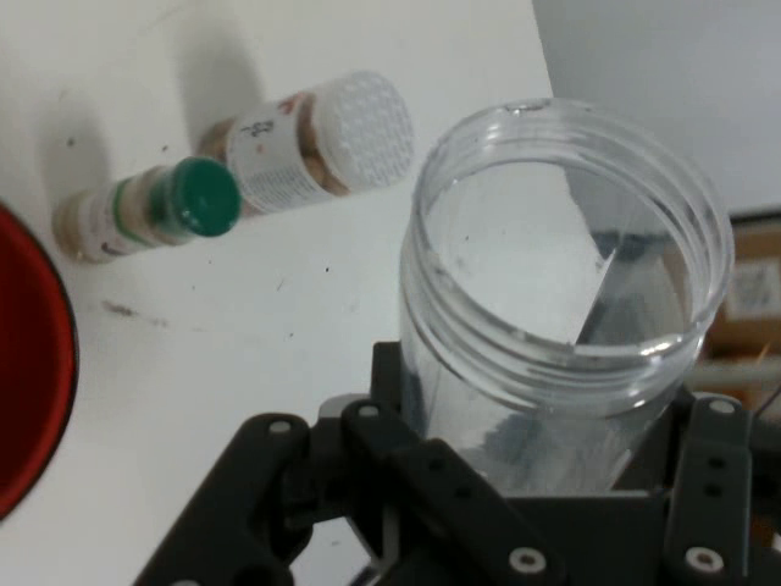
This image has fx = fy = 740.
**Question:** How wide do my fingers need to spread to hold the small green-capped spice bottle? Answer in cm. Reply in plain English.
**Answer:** The small green-capped spice bottle is roughly 3.4 centimetres across.

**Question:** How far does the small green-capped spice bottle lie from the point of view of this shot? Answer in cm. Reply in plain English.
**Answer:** The z-distance from the camera to the small green-capped spice bottle is 32.5 centimetres.

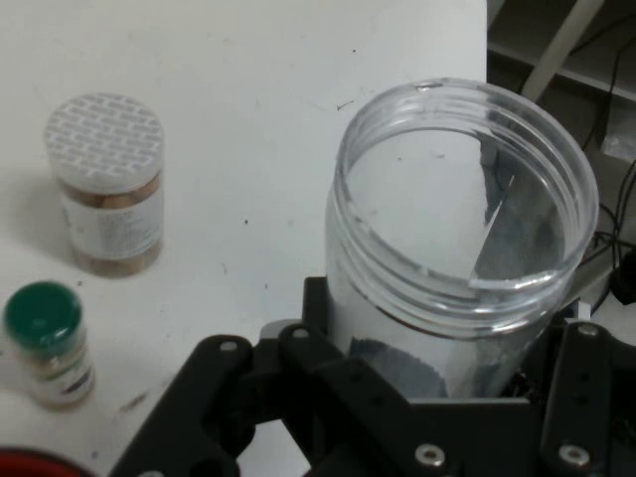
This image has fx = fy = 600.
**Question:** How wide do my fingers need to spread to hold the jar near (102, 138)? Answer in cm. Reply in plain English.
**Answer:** The jar near (102, 138) is roughly 5.8 centimetres across.

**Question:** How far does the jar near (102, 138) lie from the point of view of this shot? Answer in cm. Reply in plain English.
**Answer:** The z-distance from the camera to the jar near (102, 138) is 34.4 centimetres.

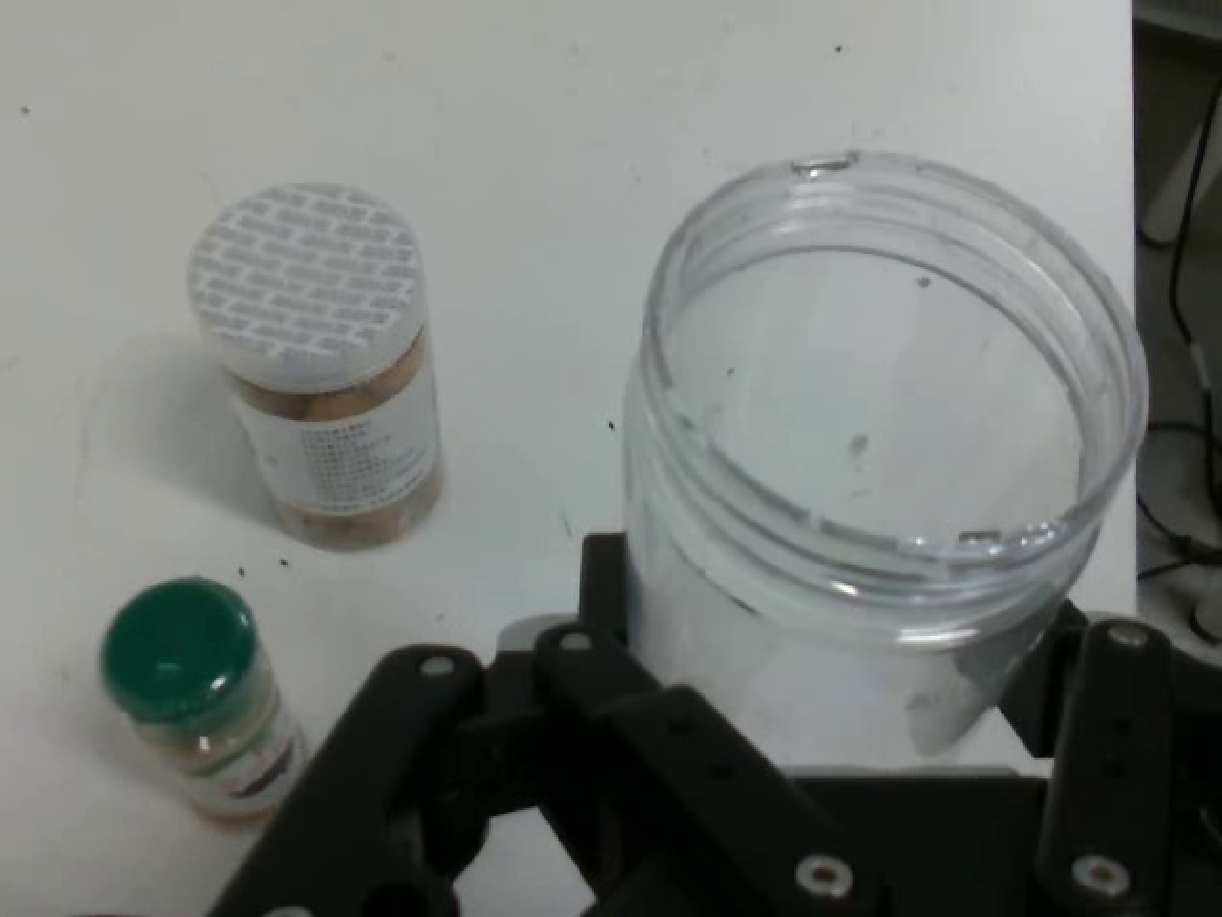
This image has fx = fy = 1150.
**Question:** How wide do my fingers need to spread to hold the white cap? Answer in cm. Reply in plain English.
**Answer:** The white cap is roughly 6.2 centimetres across.

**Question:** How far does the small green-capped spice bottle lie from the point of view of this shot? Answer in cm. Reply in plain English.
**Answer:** The z-distance from the camera to the small green-capped spice bottle is 27.9 centimetres.

